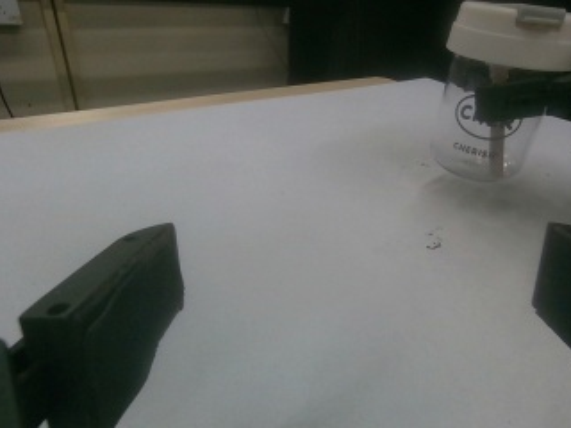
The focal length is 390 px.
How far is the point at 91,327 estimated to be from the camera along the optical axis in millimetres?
63

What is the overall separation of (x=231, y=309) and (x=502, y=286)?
156 mm

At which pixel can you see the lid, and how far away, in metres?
[516, 32], 0.223 metres

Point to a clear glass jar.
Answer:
(486, 141)

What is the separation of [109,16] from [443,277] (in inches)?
57.03

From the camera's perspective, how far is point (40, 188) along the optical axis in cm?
27.9

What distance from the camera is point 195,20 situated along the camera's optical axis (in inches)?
58.43

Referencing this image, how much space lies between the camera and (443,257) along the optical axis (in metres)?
0.24

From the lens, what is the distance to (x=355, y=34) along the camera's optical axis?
4.079 ft

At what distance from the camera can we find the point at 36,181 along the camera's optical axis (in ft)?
0.94

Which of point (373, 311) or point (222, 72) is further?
point (222, 72)

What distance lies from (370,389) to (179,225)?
15.2 centimetres

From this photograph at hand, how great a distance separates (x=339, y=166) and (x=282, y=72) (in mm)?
1643

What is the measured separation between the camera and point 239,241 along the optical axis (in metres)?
0.24

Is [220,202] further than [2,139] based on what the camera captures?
No

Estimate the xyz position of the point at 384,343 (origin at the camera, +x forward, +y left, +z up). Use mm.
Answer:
(179, -47, -61)

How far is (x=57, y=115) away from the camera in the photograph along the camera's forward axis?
0.44m

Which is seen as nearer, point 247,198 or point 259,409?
point 259,409

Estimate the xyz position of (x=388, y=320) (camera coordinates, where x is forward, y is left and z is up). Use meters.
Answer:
(0.192, -0.052, -0.054)
